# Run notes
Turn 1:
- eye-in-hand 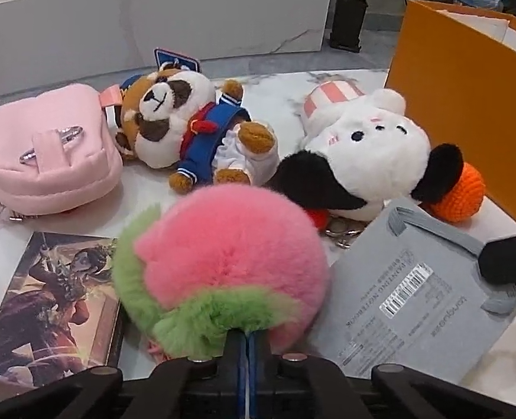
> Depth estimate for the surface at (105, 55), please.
1.285 m
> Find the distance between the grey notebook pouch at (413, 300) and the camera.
0.182 m
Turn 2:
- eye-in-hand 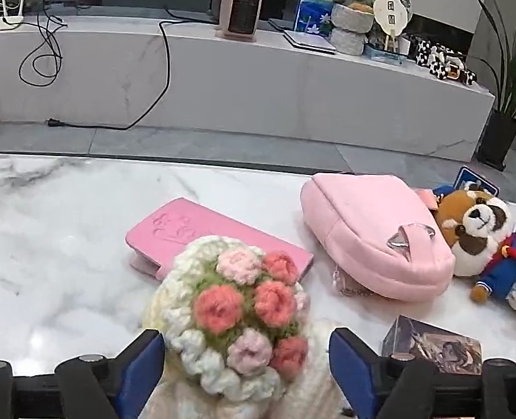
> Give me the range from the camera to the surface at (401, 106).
1.471 m
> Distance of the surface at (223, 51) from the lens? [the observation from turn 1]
1.481 m
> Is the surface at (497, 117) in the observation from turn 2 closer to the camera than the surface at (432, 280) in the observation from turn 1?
nope
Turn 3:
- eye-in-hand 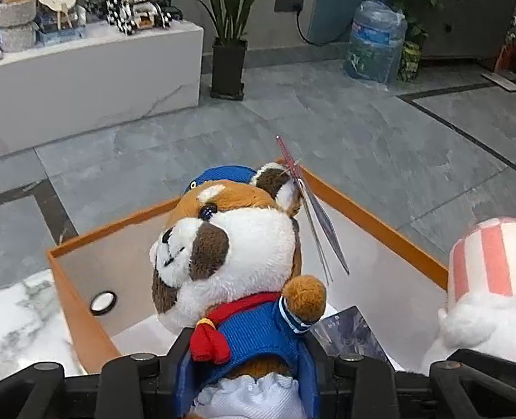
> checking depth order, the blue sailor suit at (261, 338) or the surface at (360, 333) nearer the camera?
the blue sailor suit at (261, 338)
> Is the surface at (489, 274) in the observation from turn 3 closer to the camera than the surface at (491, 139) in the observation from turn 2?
yep
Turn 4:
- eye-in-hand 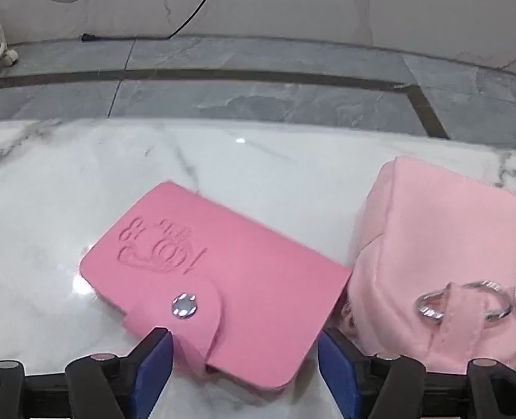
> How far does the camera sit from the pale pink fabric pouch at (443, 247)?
0.176 m
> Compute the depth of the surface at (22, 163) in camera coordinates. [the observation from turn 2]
0.345 m
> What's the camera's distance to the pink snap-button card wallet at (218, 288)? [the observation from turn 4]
0.151 m
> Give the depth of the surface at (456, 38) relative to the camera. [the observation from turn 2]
1.633 m
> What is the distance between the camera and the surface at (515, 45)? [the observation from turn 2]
1.521 m
